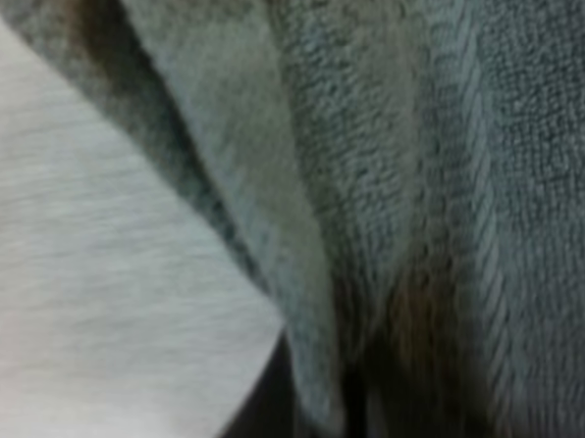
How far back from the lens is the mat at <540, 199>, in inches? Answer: About 4.8 inches from the camera.
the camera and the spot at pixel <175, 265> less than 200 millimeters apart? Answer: Yes.
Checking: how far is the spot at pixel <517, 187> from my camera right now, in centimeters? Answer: 12.1 centimeters from the camera.
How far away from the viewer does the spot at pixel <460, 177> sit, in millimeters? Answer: About 119 millimeters from the camera.
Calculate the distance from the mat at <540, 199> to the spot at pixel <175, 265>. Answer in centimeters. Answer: I get 7.7 centimeters.
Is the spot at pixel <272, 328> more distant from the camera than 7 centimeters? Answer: Yes.
